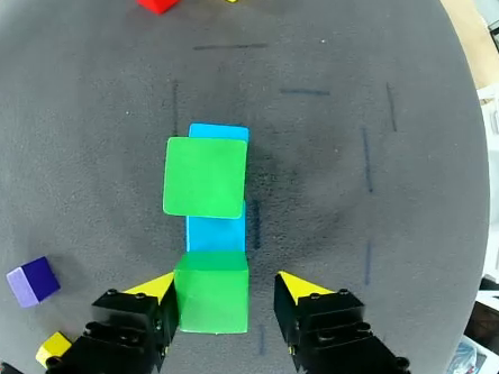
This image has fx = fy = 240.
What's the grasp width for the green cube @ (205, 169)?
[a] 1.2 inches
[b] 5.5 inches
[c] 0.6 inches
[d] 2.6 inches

[a] 1.2 inches

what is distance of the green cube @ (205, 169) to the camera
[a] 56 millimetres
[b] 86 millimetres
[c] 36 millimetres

[b] 86 millimetres

